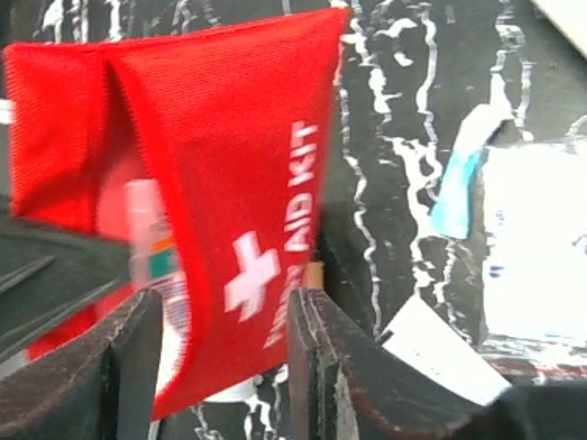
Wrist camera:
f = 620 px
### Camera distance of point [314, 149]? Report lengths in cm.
25.1 cm.

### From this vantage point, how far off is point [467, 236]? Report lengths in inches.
Estimated at 13.8 in.

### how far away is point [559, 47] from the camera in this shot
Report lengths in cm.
Estimated at 33.6 cm.

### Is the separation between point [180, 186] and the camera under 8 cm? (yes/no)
No

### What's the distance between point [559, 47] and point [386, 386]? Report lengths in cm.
~30.5 cm

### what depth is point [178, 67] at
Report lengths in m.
It's roughly 0.196 m from the lens.

